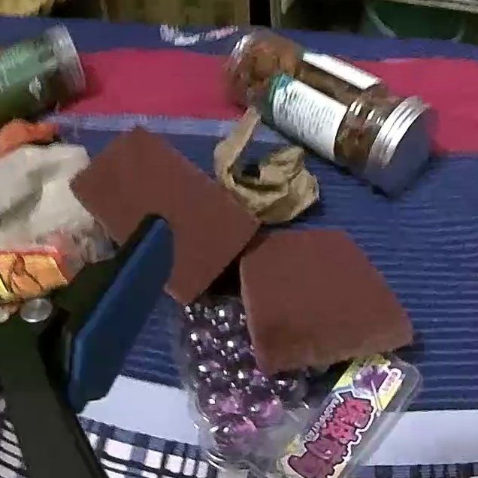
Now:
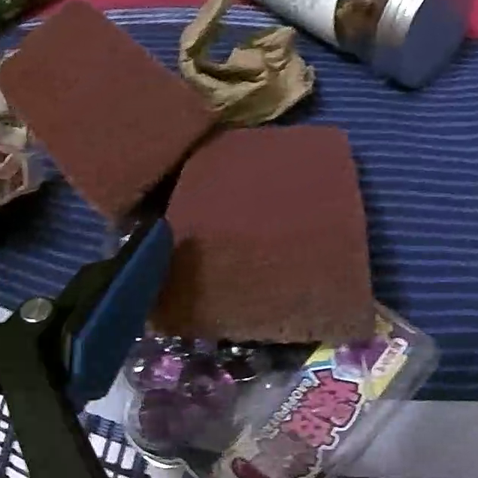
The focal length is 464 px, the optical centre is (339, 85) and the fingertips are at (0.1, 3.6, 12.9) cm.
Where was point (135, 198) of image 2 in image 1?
[204, 285]
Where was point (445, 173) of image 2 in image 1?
[423, 257]
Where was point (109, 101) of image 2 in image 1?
[175, 207]
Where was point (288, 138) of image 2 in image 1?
[314, 237]
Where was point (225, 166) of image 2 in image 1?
[273, 259]
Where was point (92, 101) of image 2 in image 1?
[161, 207]
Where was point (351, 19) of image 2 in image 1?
[347, 143]
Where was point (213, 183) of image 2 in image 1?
[261, 269]
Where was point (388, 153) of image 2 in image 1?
[377, 244]
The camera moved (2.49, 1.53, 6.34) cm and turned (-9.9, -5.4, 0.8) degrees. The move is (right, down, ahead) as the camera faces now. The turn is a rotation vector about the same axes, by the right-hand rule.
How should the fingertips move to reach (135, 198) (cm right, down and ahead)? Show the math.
Same point in image 1: (204, 285)
Lens distortion: large, but it mostly cancels out here
With the camera's turn undone = (204, 285) rotated by (9.9, 5.4, -0.8) degrees = (258, 194)
Shift in x = 258 - 135 = 123 px
Pixels from centre = 258 - 339 = -81 px
Depth = (focal length * move right - pixels from centre * move ahead) / shift = (464 * 2.49 - (-81) * 6.34) / 123 = (1155.36 - (-513.54)) / 123 = 1668.9 / 123 = 13.6 cm
Right of the camera: about -6.6 cm
Down from the camera: about 3.7 cm
From the fingertips = (right, down, depth) - fingertips = (-6.6, 3.7, 13.6) - (0.1, 3.6, 12.9) = (-6.7, 0.1, 0.7) cm
If I closed now, would that point be between the fingertips? no
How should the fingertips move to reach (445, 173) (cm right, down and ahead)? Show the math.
Same point in image 1: (423, 257)
Lens distortion: too large to triangulate
Depth: about 17.1 cm
Right of the camera: about 4.0 cm
Down from the camera: about 3.4 cm
From the fingertips = (right, down, depth) - fingertips = (4.0, 3.4, 17.1) - (0.1, 3.6, 12.9) = (3.9, -0.2, 4.2) cm
If I closed now, would that point be between the fingertips? no
